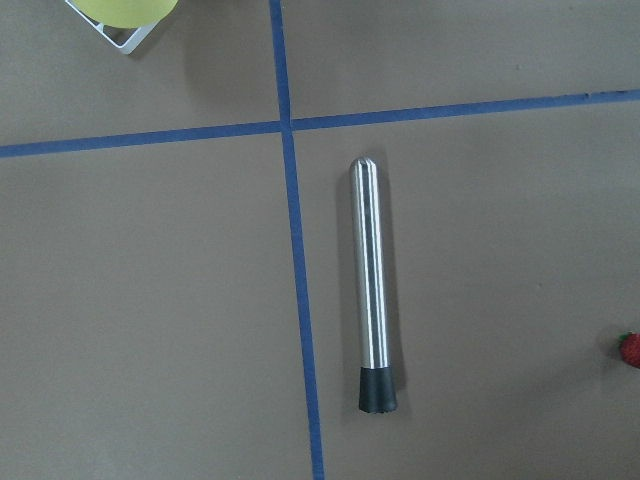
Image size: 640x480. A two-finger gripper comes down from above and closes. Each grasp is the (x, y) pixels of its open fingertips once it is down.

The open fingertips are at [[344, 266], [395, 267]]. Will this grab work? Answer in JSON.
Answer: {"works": true}

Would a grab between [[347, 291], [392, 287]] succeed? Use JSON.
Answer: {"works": true}

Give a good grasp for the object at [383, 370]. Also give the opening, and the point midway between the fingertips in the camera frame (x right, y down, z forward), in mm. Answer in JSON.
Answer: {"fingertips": [[342, 284], [396, 281]], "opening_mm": 46, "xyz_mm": [42, 34, 398]}

